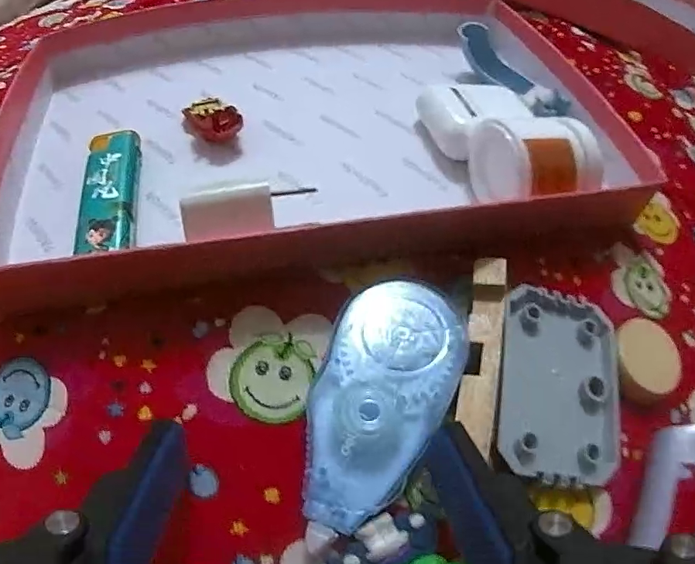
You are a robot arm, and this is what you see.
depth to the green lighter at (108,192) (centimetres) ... 16.2
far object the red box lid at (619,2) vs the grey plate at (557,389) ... red box lid
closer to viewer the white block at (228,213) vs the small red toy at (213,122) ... white block
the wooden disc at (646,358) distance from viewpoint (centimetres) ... 14.6
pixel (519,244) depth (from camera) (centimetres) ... 18.1
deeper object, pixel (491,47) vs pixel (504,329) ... pixel (491,47)
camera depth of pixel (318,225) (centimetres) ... 13.6
